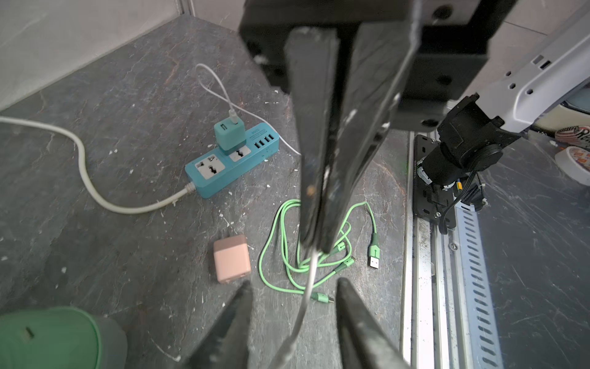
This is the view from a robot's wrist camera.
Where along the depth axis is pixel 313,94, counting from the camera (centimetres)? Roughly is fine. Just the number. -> 7
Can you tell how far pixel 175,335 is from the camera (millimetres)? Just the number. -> 229
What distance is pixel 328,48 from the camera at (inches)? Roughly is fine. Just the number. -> 3
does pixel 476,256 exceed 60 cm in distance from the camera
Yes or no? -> no
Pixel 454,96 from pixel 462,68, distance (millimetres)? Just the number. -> 16
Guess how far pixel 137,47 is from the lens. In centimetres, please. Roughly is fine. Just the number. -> 50
